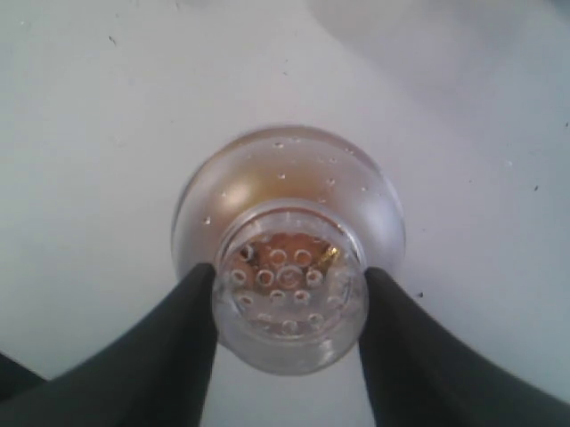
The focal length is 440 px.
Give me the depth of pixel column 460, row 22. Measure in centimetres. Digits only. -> 33.5
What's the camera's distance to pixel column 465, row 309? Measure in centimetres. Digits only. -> 32.4
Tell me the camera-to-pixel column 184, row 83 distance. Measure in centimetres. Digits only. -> 31.9
